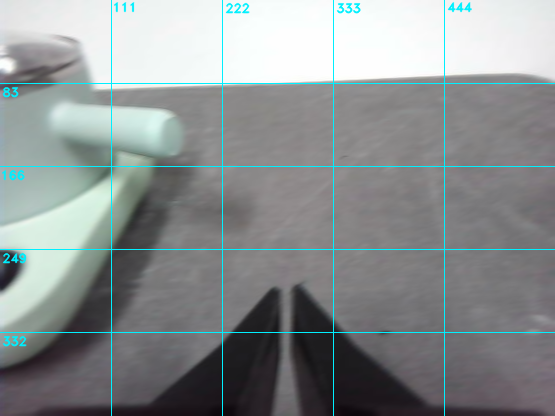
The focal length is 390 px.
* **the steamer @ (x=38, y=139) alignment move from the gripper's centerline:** 16.1 centimeters left and 2.1 centimeters up.
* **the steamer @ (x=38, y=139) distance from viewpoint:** 25.6 centimeters.
